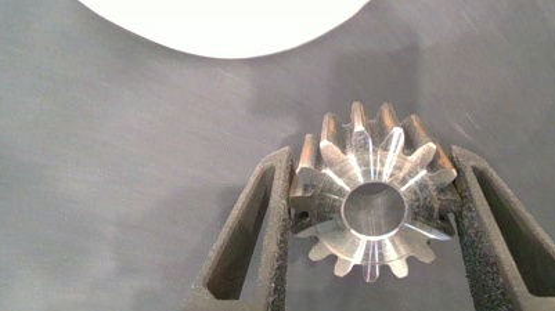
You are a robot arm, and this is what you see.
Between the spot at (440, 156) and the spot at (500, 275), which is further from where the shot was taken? The spot at (440, 156)
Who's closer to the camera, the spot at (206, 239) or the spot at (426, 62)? The spot at (426, 62)
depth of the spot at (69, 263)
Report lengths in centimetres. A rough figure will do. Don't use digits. Nineteen centimetres
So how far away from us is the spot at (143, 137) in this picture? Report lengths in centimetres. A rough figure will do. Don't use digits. Eighteen centimetres
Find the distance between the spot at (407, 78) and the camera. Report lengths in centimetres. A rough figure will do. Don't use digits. Fifteen centimetres
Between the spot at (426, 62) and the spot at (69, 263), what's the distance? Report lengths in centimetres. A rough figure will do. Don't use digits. Sixteen centimetres
